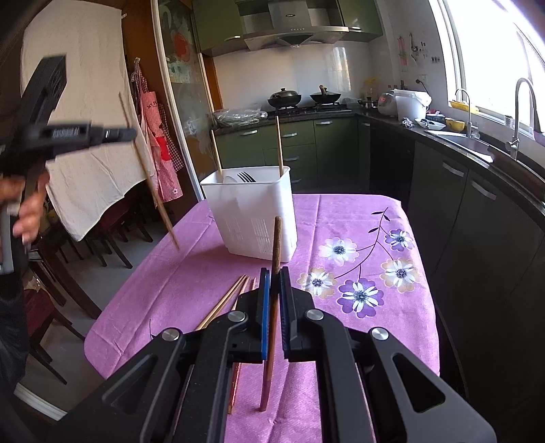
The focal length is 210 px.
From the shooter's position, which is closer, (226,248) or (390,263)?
(390,263)

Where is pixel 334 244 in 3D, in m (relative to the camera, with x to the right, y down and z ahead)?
(0.121, 0.037, 0.388)

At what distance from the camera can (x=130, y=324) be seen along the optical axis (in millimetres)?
294

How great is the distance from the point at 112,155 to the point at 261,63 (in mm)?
1742

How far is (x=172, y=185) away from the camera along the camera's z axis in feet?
4.185

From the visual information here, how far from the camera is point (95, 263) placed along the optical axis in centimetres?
172.3

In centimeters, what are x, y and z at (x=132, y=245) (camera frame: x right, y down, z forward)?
(-148.7, 22.2, 189.5)

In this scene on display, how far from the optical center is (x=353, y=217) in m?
0.445

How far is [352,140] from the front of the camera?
5.522 ft

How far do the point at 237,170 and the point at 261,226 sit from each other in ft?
0.366

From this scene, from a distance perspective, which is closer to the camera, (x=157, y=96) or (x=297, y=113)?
(x=157, y=96)

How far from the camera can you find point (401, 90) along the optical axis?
3.099ft

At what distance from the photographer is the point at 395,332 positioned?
8.61 inches

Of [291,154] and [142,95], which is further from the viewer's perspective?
[291,154]

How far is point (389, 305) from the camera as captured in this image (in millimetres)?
254

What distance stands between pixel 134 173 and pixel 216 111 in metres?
1.004

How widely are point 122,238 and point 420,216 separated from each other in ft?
9.280

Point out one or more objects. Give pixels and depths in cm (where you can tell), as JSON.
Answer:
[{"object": "fork", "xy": [246, 177], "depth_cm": 35.0}, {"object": "white cloth", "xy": [85, 102]}, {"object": "pink flowered cloth", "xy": [358, 259], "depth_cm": 34.4}, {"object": "white utensil holder", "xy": [254, 218], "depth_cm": 33.1}]
